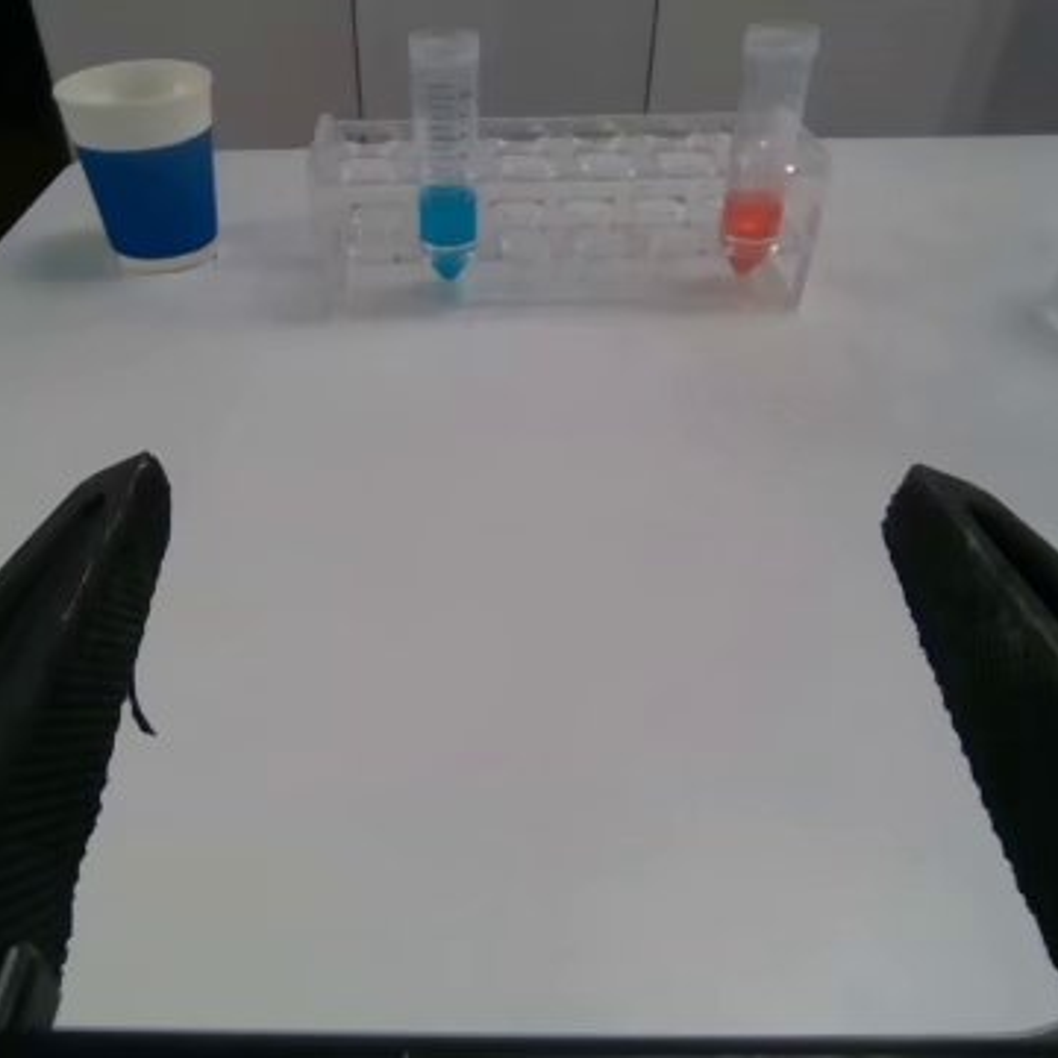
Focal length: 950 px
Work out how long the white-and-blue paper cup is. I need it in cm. 10.6
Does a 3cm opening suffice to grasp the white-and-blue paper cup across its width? No.
